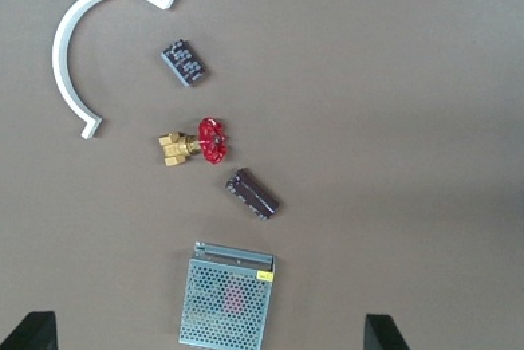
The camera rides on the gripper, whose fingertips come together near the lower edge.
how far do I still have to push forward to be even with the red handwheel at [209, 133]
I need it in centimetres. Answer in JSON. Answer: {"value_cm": 40.7}
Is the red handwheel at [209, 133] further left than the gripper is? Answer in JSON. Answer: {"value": true}
